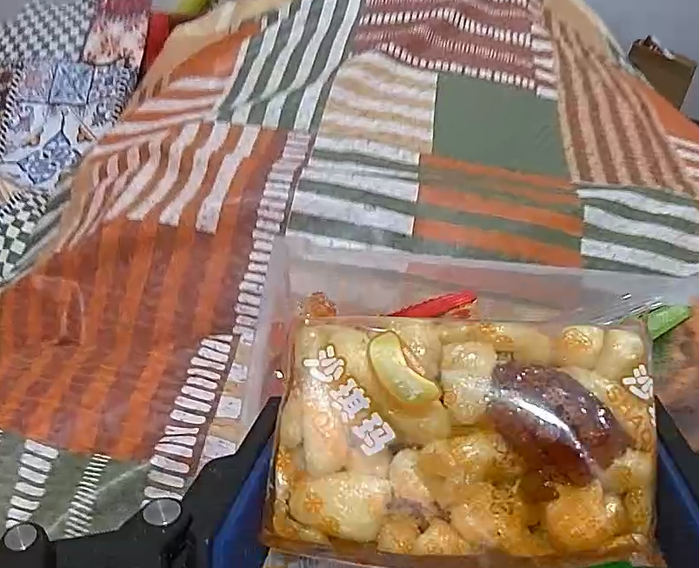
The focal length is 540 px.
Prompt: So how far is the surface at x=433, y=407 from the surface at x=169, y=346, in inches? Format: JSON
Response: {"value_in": 8.0}

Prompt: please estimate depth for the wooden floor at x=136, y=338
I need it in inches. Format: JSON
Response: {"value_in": null}

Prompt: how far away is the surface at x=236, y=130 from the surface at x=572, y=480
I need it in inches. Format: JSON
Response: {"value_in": 13.6}

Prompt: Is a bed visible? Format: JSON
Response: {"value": true}

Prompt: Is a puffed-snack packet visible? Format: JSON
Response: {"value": true}

